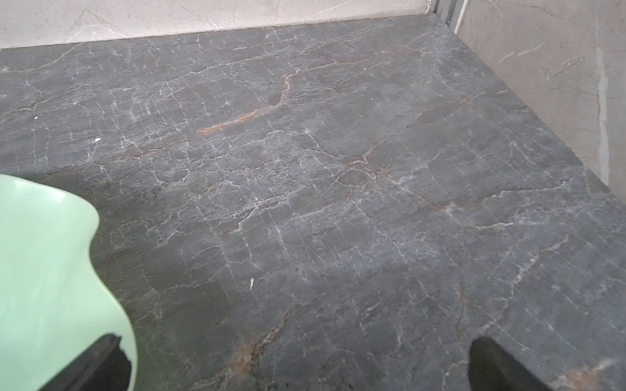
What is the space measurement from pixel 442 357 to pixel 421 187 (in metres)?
0.105

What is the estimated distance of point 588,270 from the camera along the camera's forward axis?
22.2cm

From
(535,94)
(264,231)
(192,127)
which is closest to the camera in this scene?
(264,231)

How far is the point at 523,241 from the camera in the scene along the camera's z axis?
9.13 inches

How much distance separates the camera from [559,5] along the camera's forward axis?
1.006 feet

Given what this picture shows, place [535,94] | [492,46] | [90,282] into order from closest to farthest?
1. [90,282]
2. [535,94]
3. [492,46]

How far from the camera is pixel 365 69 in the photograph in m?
0.345

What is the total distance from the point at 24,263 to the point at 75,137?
0.427 ft

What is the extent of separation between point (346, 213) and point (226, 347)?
0.103 meters

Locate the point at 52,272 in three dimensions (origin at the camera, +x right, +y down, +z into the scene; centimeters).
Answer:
(-12.3, 3.3, 16.8)

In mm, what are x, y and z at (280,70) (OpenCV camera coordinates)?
(-33, -118, 338)

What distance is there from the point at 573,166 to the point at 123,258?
325 millimetres

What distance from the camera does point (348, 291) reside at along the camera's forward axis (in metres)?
0.207

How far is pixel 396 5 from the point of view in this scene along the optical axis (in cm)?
41.0

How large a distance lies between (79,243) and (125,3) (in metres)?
0.307

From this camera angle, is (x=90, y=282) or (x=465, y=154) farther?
(x=465, y=154)

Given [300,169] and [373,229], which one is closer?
[373,229]

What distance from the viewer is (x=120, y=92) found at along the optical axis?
1.006 feet

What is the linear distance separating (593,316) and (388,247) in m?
0.114

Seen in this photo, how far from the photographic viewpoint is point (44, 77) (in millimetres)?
316

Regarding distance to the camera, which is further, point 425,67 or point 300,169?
point 425,67

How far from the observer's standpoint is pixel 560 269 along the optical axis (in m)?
0.222

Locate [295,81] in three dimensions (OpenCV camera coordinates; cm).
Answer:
(-1.8, -10.3, 32.7)
